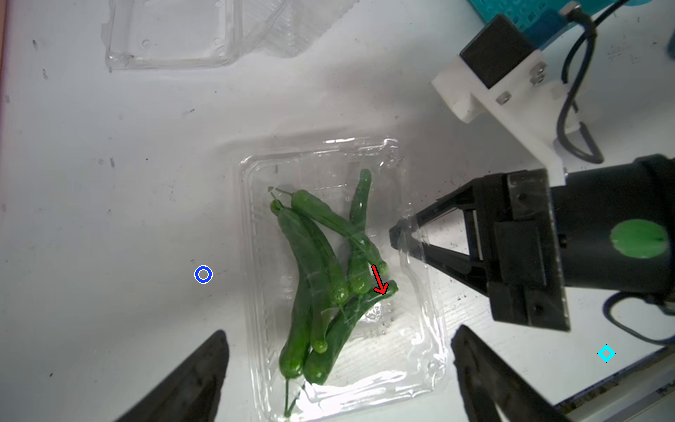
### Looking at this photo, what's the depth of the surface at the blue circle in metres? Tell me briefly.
The surface at the blue circle sits about 0.217 m away.

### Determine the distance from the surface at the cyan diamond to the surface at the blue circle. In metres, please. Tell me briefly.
roughly 0.392 m

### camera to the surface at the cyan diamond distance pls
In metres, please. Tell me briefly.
The surface at the cyan diamond sits about 0.228 m away.

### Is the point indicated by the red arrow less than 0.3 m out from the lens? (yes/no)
yes

